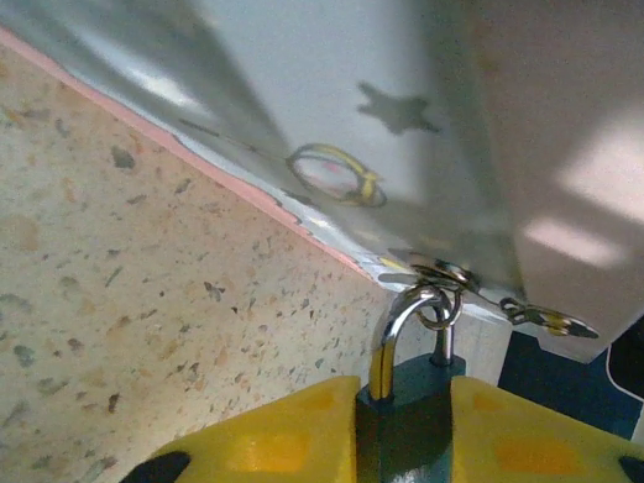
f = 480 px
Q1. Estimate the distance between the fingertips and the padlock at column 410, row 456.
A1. 10 mm

